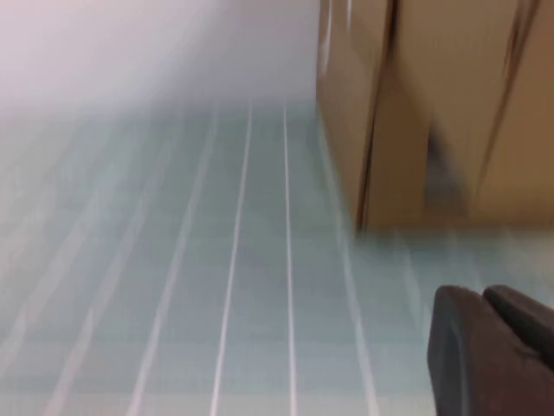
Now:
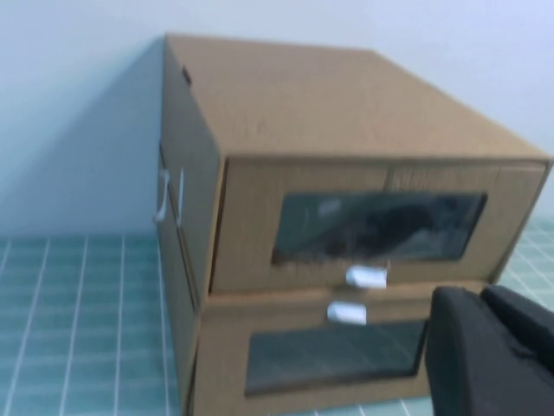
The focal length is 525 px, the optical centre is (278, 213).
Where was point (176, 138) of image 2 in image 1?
out of view
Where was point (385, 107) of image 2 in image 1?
out of view
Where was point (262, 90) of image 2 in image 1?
out of view
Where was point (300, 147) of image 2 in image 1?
out of view
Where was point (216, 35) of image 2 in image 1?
out of view
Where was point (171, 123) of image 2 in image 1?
out of view
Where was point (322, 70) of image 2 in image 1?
out of view
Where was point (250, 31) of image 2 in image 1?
out of view
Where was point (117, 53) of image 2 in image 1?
out of view
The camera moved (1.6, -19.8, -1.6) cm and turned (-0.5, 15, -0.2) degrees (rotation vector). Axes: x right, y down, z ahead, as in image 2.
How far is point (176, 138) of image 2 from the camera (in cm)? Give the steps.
In image 1: out of view, so can't triangulate
Depth by eye ≈ 52.3 cm
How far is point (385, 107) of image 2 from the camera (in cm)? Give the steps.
In image 1: out of view, so can't triangulate
Depth by eye ≈ 47.4 cm
